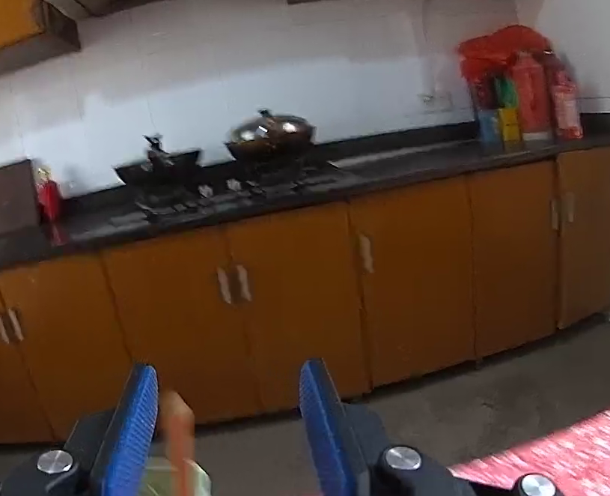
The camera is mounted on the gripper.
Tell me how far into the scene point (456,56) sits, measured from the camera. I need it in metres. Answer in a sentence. From where the picture was taken, point (456,56) is about 1.881 metres away.
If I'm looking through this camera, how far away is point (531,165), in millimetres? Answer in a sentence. The estimated depth of point (531,165) from the camera is 1436 millimetres.
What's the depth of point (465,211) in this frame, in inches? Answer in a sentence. The range from the camera to point (465,211) is 56.4 inches.
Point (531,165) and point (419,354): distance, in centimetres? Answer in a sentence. Point (531,165) and point (419,354) sit about 75.2 centimetres from each other.
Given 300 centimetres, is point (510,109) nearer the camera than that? Yep.
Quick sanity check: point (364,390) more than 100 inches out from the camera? Nope.
